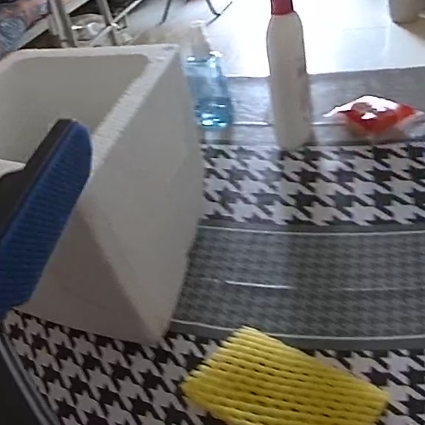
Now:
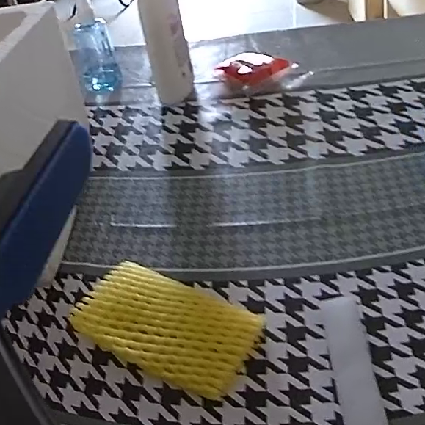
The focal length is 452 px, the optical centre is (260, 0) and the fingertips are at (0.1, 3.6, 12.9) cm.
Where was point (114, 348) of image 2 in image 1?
[229, 418]
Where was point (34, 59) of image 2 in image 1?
[160, 110]
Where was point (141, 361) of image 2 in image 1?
out of view
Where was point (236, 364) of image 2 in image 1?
out of view
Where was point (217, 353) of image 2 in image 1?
out of view
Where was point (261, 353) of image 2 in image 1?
out of view
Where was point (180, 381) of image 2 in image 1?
out of view
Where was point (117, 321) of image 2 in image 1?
[234, 392]
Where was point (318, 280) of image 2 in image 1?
out of view
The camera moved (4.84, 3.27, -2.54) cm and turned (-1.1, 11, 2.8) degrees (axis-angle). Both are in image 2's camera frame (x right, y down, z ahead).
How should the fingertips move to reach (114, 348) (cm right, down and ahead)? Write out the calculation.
In image 1: (229, 418)
Lens distortion: too large to triangulate
Estimated depth ≈ 20.2 cm
Right of the camera ≈ -8.9 cm
Down from the camera ≈ 21.1 cm
From the fingertips = (right, down, depth) - fingertips = (-8.9, 21.1, 20.2) - (0.1, 3.6, 12.9) = (-9.0, 17.5, 7.3) cm
Between the fingers? no
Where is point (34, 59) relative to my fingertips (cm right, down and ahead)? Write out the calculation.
In image 1: (160, 110)
Lens distortion: large, but it has little effect on this depth
Without the rotation = (160, 110) rotated by (1.1, -11, -2.8) degrees = (70, 115)
Parallax in y = 115 - 59 = 56 px
Pixels from centre = 115 - 0 = 115 px
Depth = (focal length * move down - pixels from centre * move ahead) / parallax = (452 * 3.27 - 115 * (-2.54)) / 56 = (1478.04 - (-292.1)) / 56 = 1770.14 / 56 = 31.6 cm
Right of the camera ≈ -17.6 cm
Down from the camera ≈ 4.5 cm
From the fingertips = (right, down, depth) - fingertips = (-17.6, 4.5, 31.6) - (0.1, 3.6, 12.9) = (-17.7, 0.9, 18.7) cm
Between the fingers? no
